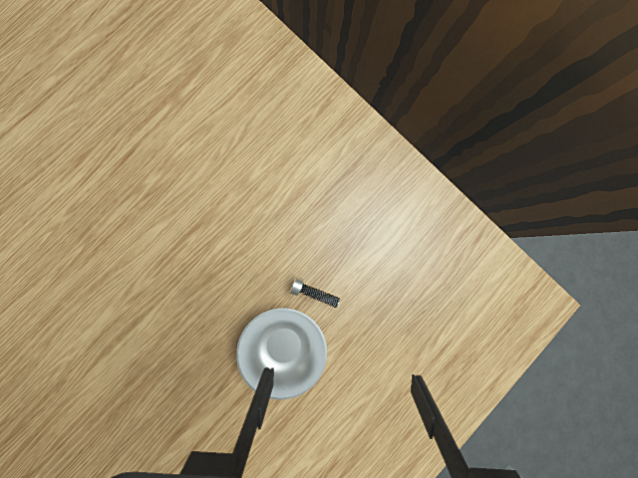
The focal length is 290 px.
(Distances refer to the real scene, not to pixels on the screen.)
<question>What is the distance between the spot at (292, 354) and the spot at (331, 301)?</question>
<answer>0.11 metres</answer>
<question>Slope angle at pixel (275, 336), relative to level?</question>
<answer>0 deg</answer>
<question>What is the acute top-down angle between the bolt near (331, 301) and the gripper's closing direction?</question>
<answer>20 deg</answer>
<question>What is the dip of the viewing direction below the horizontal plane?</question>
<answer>86 deg</answer>
